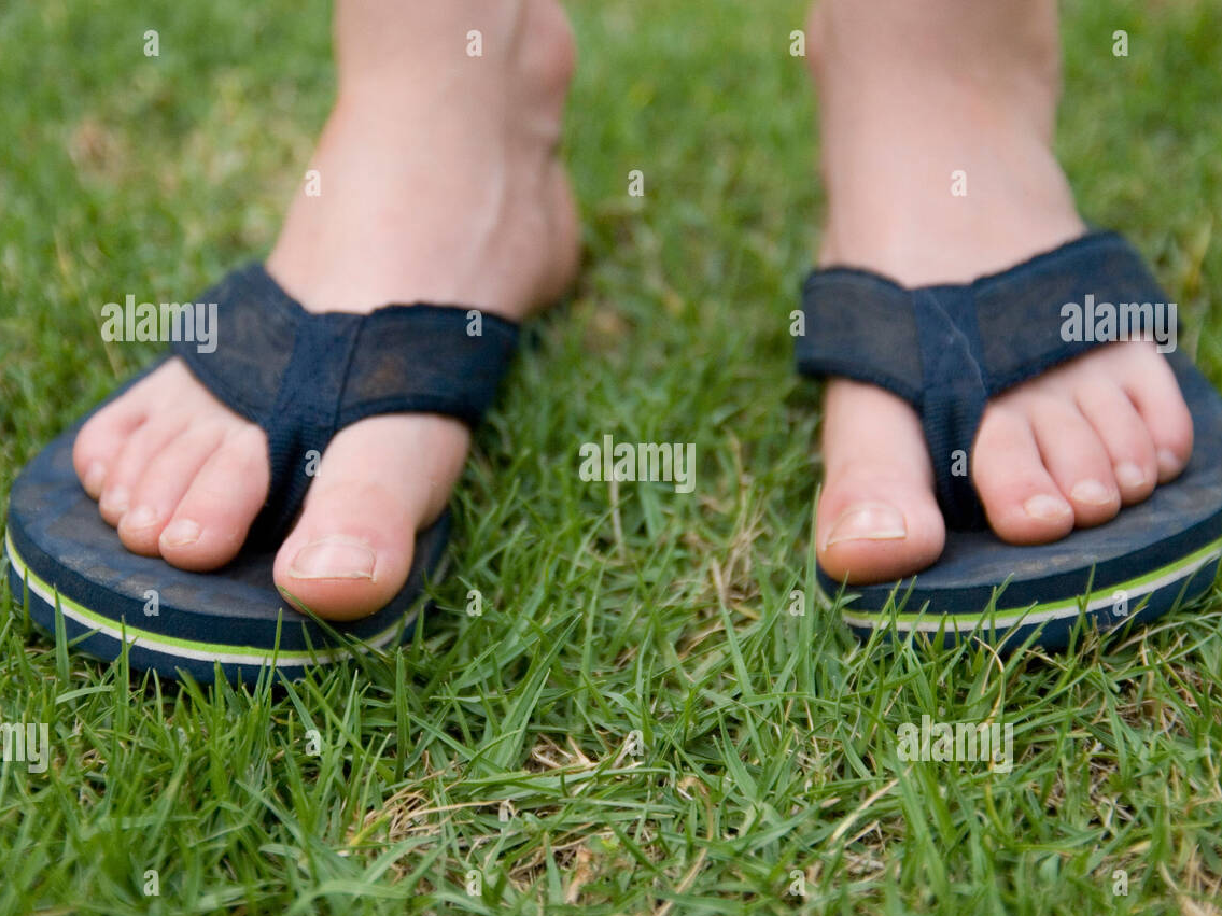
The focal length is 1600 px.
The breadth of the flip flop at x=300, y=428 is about 71 millimetres.
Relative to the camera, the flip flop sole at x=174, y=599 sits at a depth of 287 millimetres.
